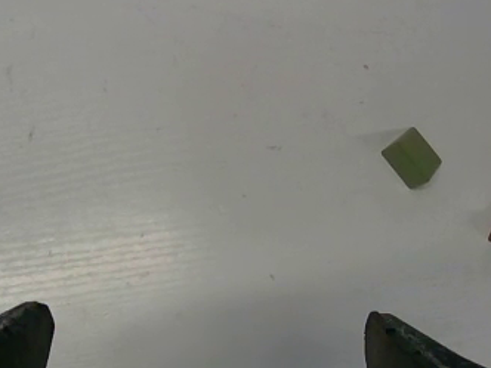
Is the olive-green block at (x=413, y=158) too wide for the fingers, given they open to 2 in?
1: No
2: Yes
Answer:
1
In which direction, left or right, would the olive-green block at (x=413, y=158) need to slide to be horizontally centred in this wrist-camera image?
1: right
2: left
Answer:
2
